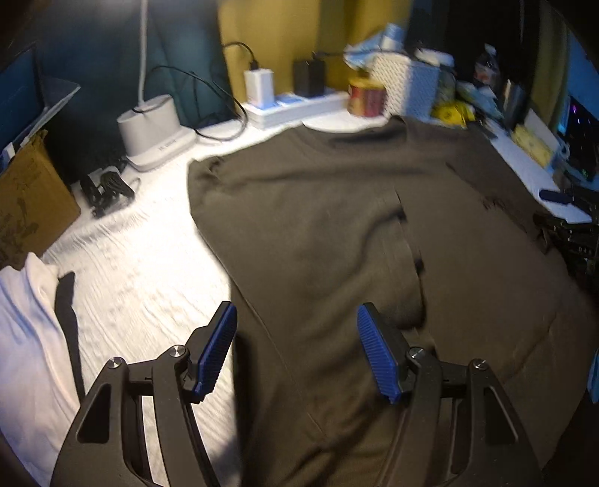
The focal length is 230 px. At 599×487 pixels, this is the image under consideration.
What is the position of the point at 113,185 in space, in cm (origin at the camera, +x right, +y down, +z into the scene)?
(-22.3, -7.6, 20.6)

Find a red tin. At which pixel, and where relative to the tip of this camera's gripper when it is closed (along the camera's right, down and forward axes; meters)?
(365, 99), offset (0.110, -0.270, 0.170)

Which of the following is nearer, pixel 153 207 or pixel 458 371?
pixel 458 371

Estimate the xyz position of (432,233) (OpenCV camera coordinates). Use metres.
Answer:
(0.119, -0.012, 0.177)

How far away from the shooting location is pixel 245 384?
0.361 ft

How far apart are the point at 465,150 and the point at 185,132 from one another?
16.67 inches

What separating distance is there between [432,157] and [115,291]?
0.379m

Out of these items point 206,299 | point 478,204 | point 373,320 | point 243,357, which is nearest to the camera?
point 373,320

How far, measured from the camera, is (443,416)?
0.301 feet

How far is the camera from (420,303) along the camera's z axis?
130mm

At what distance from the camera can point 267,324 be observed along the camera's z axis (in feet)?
0.429

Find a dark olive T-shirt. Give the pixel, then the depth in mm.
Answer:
(337, 232), 175 mm

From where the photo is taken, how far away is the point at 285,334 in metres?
0.129

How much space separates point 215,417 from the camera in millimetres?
101

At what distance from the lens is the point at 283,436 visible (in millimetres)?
92

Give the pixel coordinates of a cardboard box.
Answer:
(26,210)

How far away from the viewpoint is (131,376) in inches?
2.32

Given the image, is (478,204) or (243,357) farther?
(478,204)

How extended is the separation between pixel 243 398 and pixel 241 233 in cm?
11.2

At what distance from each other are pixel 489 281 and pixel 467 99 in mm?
434
